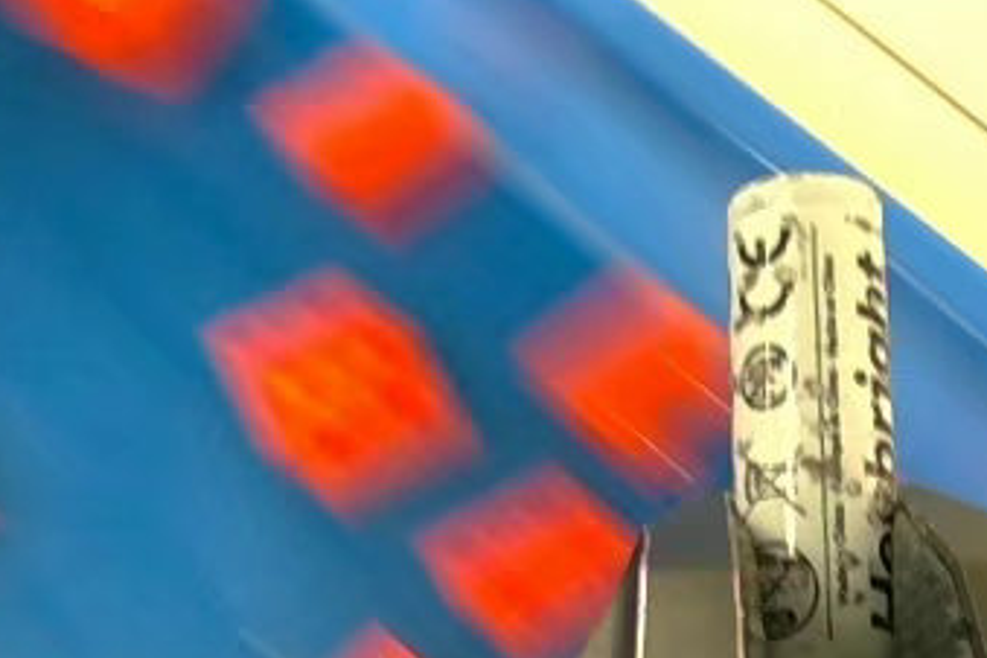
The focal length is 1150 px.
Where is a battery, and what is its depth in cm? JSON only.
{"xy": [810, 283], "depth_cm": 9.7}
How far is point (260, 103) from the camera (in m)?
0.223
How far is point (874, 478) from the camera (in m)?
0.093
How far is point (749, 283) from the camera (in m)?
0.099
